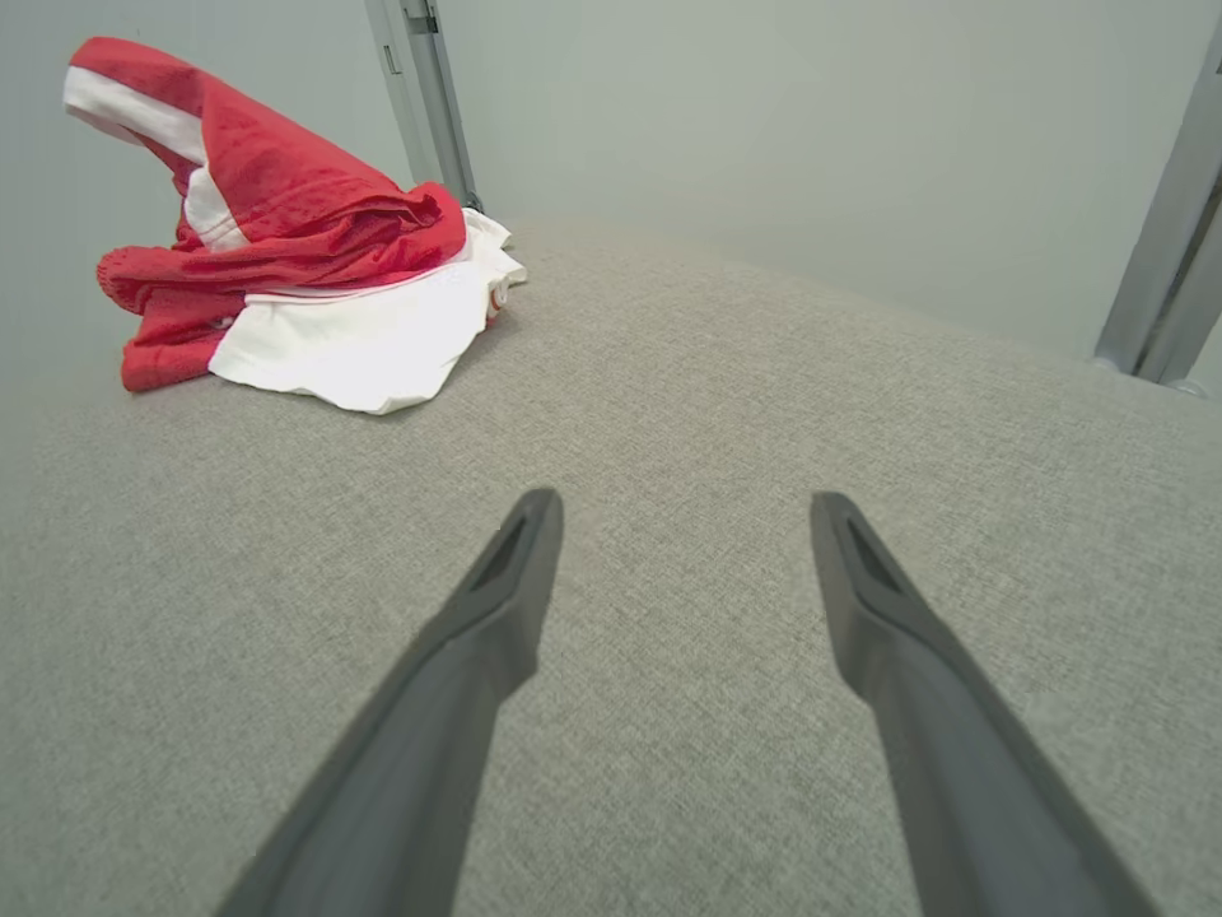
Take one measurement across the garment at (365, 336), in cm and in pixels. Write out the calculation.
True span: about 17.0 cm
Endpoints: (244, 384), (524, 274)
Span in pixels = sqrt((524 - 244)^2 + (384 - 274)^2) = 301 px
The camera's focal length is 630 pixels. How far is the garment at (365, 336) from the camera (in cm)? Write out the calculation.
Distance = focal length * true span / span in pixels = 630 * 17.0 / 301 = 35.6 cm
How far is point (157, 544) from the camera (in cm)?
24.3
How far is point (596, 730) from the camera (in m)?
0.168
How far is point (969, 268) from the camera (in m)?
0.602
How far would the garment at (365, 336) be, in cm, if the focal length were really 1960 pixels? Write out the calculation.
Distance = focal length * true span / span in pixels = 1960 * 17.0 / 301 = 110.7 cm
